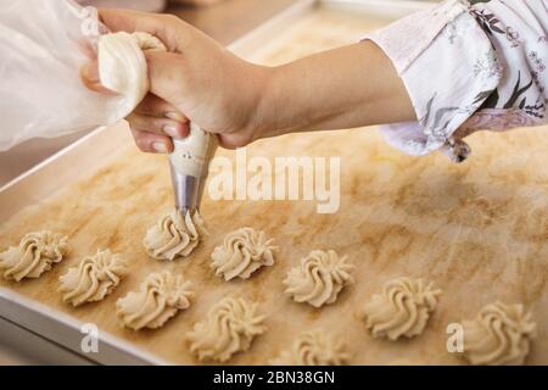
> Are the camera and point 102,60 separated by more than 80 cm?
No.
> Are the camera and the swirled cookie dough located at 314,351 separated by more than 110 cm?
No.
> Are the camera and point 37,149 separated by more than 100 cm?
No.
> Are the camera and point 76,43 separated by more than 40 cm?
Yes.
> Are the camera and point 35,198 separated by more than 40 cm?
Yes.
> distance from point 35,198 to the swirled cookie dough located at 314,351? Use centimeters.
Somewhere around 25.8 cm.
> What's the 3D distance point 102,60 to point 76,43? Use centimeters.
~2.8 cm
